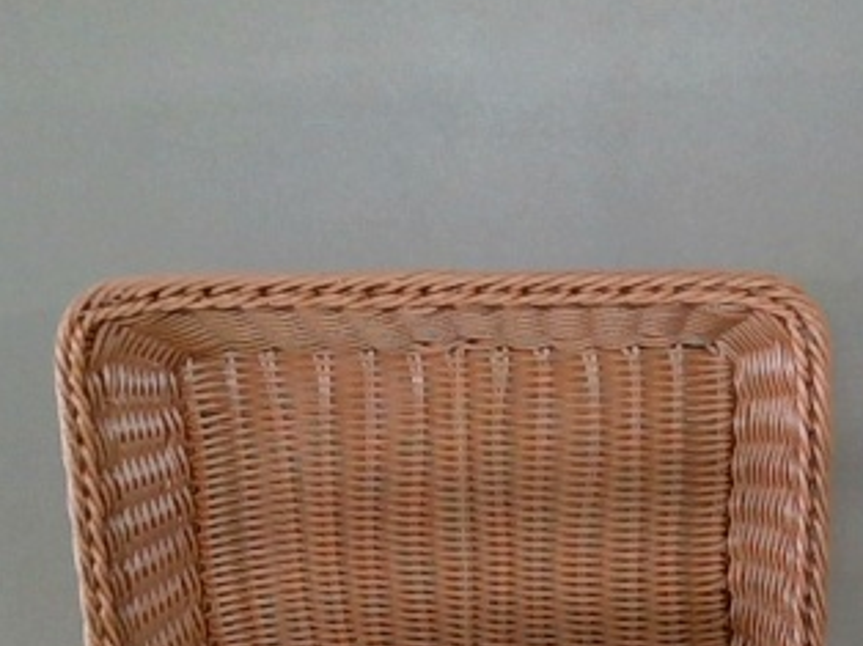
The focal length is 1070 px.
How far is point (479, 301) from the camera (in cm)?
46.7
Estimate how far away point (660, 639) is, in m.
0.558
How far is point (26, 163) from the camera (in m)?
0.506
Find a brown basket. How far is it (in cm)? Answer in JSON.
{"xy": [416, 529], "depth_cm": 54.4}
